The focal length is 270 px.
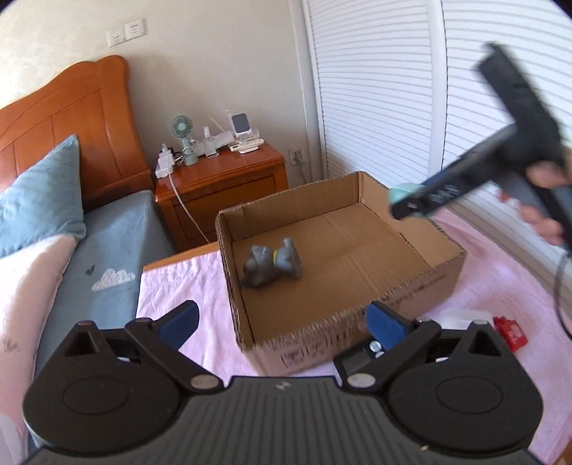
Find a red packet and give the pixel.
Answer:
(509, 331)

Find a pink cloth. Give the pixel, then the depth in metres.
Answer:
(179,283), 0.387 metres

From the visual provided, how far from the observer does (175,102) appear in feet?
3.241

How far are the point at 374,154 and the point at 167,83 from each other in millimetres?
921

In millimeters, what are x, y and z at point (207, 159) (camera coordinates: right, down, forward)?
(-302, -327, 1003)

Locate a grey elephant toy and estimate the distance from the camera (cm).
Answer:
(272,265), 32.2 cm

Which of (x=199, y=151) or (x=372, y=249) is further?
(x=199, y=151)

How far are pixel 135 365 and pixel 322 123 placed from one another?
135.1 centimetres

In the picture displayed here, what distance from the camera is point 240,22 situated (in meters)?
0.887

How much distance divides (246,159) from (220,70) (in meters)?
0.491

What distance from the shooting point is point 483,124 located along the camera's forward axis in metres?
0.424

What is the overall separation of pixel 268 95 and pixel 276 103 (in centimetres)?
5.6

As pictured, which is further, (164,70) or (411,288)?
(164,70)

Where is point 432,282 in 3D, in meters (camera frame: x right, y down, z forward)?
(0.151, 0.041, 0.238)

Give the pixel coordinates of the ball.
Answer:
(400,191)

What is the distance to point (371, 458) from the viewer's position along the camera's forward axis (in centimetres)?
3.5

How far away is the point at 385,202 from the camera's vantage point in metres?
0.385

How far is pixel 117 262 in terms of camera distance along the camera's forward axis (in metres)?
0.600

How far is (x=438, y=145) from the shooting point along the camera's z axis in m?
0.583

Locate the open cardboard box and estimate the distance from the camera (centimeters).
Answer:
(425, 286), 23.8 centimeters

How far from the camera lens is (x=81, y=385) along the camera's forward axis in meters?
0.046

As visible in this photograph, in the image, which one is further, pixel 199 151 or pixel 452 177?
pixel 199 151
